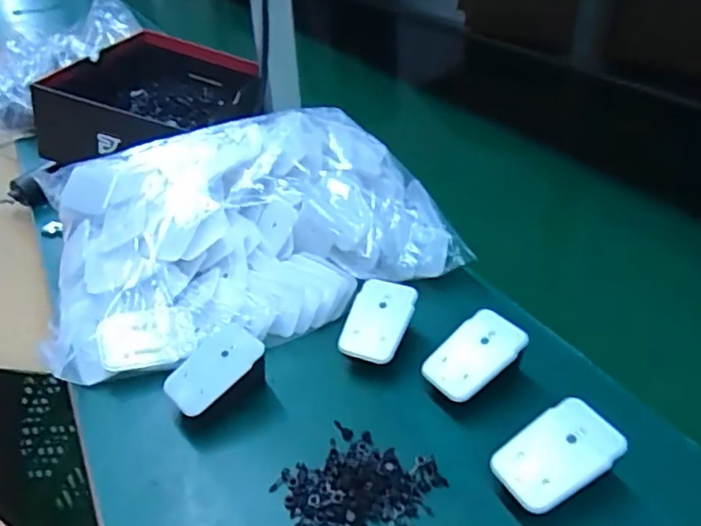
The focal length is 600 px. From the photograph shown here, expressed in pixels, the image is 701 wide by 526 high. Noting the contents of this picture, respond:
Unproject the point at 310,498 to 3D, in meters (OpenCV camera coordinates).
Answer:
(-0.025, 0.143, 0.365)

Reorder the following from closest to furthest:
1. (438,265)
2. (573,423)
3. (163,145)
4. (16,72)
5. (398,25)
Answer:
(573,423)
(438,265)
(163,145)
(16,72)
(398,25)

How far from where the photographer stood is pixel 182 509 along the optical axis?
0.368 metres

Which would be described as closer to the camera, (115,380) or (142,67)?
(115,380)

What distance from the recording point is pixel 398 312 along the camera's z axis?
45.8 cm

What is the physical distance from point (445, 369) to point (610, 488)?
0.398ft

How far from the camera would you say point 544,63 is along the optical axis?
109.0 centimetres

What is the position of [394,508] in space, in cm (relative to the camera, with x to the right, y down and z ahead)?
(2.6, 14.5, 35.7)

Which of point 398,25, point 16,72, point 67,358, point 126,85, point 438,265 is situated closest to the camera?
point 67,358

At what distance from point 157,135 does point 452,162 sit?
57.1 cm

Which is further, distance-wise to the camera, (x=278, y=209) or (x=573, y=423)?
(x=278, y=209)

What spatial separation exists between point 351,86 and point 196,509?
3.053 feet

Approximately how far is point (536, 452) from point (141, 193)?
1.243 feet

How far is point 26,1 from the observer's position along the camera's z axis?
1.852 meters

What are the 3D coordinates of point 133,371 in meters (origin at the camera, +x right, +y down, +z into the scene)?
(-0.164, 0.082, 0.449)

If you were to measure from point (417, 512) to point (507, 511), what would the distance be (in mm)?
52

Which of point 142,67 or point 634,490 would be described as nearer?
point 634,490

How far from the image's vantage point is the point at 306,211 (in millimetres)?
528

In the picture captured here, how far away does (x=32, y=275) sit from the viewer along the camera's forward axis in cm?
85.0

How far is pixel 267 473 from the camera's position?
0.383m

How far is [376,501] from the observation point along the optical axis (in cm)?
35.9

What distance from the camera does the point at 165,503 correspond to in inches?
14.66

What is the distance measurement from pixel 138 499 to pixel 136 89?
0.570 metres
